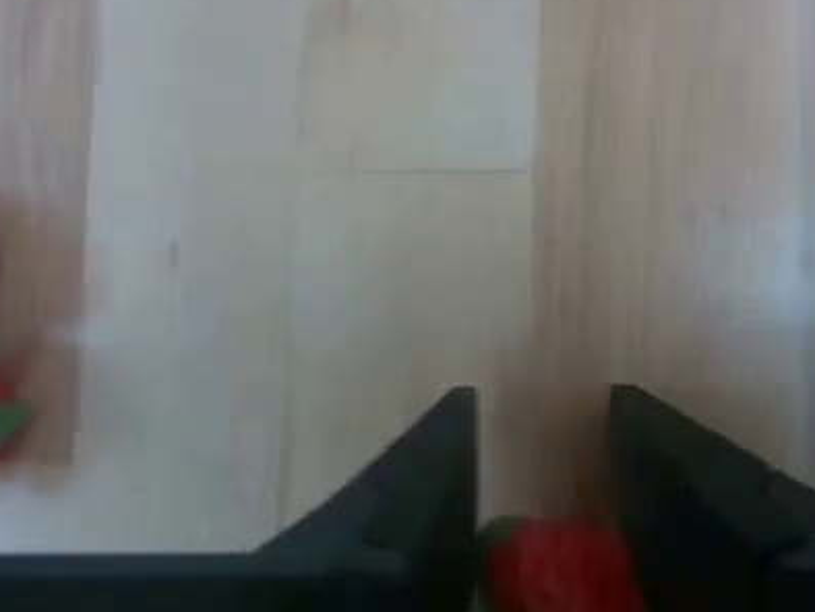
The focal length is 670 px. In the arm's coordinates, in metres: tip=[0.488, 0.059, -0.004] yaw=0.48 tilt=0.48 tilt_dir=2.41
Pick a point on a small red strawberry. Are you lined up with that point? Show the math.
Small red strawberry: pixel (559, 582)
Going straight down, the gripper lands at: (545, 409)
Error right in the picture ~ 0.004 m
Error up in the picture ~ -0.019 m
Picture right, in the arm's axes = (cos(yaw), sin(yaw)) = (cos(0.48), sin(0.48)) = (0.887, 0.462)
Picture up, in the arm's axes = (-sin(yaw), cos(yaw)) = (-0.462, 0.887)
Move = error right * picture right + error up * picture up = 0.004 * (0.887, 0.462) + (-0.019) * (-0.462, 0.887) = (0.012, -0.015) m
Goal = tip + move = (0.488, 0.059) + (0.012, -0.015) = (0.500, 0.044) m
Distance to move = sqrt(0.012**2 + (-0.015)**2) = 0.019 m
Lined up (within 0.02 m)? 0.019 < 0.02, so yes
